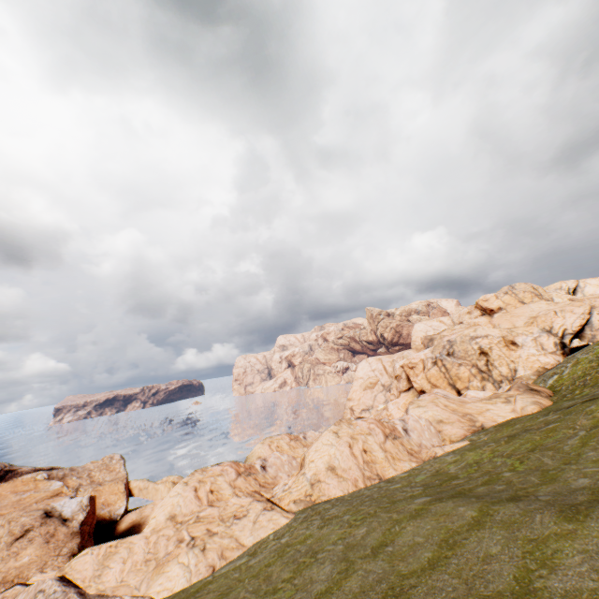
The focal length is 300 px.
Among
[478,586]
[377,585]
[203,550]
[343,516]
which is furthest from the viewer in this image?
[203,550]

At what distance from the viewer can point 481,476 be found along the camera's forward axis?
62.4 ft

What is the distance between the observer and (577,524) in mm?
9531

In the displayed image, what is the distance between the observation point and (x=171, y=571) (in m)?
18.6

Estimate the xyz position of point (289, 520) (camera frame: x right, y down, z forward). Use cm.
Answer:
(-73, 1634, 2211)

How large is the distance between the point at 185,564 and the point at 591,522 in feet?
69.5

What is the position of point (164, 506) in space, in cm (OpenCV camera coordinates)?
(-1275, 1954, 2823)

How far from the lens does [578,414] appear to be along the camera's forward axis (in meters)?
22.4

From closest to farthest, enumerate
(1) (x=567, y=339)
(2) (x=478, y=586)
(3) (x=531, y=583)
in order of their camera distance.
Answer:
(3) (x=531, y=583) → (2) (x=478, y=586) → (1) (x=567, y=339)

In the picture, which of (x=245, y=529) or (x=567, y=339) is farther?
(x=567, y=339)

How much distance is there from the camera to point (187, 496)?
92.2 ft

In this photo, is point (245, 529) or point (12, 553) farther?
point (12, 553)

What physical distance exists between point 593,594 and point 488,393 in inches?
2007

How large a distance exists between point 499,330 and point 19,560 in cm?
7740

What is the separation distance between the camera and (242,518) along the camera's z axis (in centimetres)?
2234

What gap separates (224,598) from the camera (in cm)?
1427

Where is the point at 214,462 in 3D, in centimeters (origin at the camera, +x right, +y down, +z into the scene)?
(-2149, 4144, 7600)

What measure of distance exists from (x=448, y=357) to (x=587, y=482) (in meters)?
52.5

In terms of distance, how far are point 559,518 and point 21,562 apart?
4057cm

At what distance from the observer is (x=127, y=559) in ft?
66.8

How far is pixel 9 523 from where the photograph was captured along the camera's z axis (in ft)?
98.6

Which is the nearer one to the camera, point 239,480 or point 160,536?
point 160,536

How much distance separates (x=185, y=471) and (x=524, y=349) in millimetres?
79709
